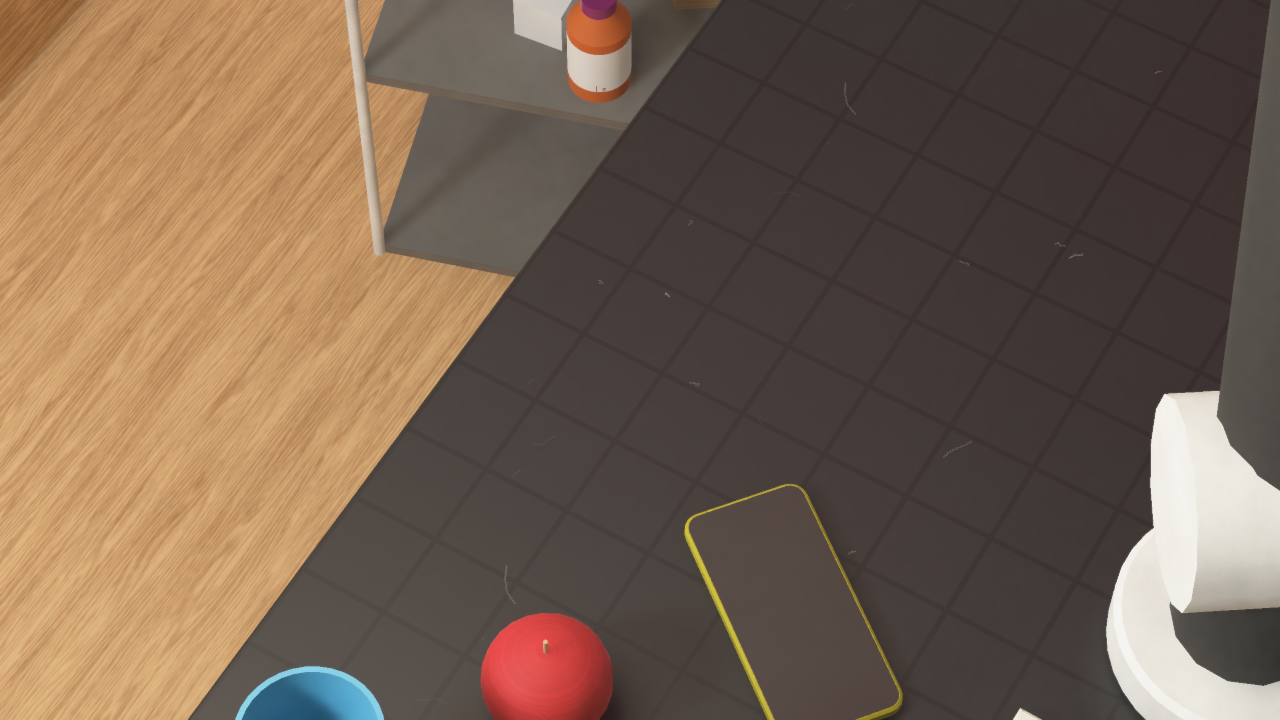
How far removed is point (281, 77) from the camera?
120.08 inches

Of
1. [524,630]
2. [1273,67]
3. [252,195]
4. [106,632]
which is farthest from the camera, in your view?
[252,195]

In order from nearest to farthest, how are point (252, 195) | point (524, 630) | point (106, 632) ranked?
point (524, 630) → point (106, 632) → point (252, 195)

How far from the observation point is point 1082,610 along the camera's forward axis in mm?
1717

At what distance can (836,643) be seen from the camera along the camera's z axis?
1.696m

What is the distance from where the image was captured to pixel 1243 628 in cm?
160.7

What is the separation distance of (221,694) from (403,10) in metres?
1.168

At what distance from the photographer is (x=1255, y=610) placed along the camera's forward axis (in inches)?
62.55

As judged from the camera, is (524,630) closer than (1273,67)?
No

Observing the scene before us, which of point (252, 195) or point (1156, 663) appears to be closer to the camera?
point (1156, 663)

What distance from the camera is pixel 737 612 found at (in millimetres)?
1706

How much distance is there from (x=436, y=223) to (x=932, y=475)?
49.17 inches

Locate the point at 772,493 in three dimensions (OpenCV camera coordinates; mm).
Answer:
(73, 73, 1745)

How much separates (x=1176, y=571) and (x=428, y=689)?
0.401 m

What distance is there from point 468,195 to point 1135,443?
128.2 centimetres

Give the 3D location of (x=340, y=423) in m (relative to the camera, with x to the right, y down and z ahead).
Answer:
(-0.267, 0.057, 2.842)

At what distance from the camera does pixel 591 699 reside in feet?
5.361

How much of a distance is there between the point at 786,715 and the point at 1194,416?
0.283 metres

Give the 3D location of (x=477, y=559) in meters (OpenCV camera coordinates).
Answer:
(-0.088, 0.108, 1.732)

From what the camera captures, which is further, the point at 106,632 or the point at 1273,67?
the point at 106,632

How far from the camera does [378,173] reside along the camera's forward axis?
9.809ft

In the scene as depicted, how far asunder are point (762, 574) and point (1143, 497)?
0.715ft

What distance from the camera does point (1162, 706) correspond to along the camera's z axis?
5.423ft
